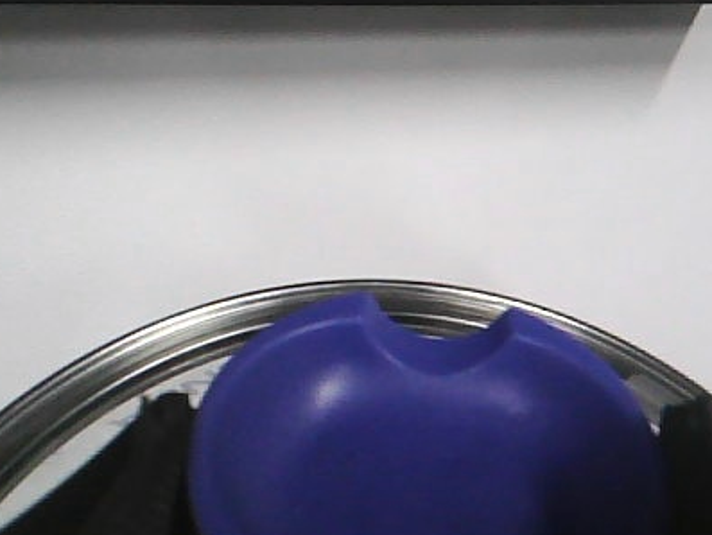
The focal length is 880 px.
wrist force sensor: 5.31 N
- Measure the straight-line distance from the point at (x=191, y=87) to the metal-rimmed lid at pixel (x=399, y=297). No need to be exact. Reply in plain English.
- Looks like 21cm.
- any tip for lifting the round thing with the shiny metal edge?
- grip it firmly and lift slowly, keeping it level
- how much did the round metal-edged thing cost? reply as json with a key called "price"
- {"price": "can't tell from the photo"}
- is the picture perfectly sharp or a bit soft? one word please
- soft
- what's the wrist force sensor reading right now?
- it reads 5.31 N
